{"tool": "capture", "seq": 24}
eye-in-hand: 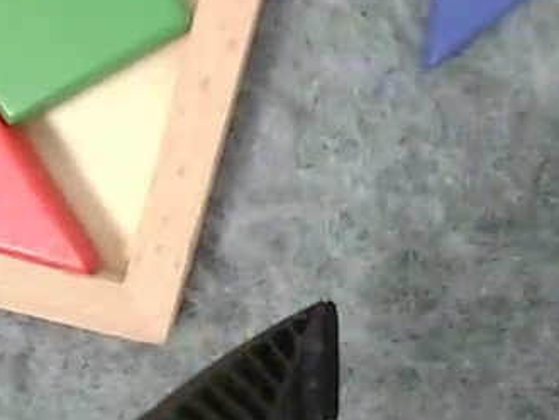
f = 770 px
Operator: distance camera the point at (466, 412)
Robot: It's roughly 6.2 inches from the lens.
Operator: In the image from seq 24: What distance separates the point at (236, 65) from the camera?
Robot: 5.5 inches.
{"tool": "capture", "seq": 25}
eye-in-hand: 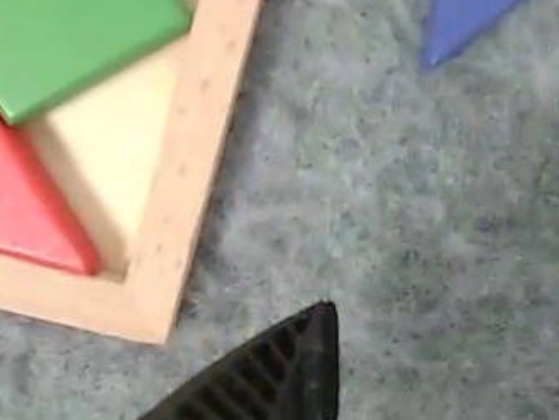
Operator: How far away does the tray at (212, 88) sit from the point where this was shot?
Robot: It's 5.5 inches away.
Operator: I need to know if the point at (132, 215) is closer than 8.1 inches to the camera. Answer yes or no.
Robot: yes
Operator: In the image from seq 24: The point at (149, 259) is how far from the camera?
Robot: It's roughly 5.7 inches from the lens.
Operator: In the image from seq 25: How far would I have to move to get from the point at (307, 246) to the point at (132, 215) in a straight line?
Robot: I'd say 1.3 inches.
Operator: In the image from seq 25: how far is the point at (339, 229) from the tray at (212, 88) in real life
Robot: It comes to 1.5 inches.
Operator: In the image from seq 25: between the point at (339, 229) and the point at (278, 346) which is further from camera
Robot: The point at (339, 229) is the farther one.
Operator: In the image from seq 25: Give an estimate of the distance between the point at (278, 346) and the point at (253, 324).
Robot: 1.4 inches
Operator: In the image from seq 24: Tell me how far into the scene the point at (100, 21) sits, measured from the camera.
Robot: It's 5.4 inches away.
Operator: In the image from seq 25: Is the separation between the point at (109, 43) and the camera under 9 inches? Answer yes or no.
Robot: yes
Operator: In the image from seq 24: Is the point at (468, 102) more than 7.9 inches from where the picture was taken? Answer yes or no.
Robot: no
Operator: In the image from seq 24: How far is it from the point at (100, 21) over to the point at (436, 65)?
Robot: About 2.4 inches.
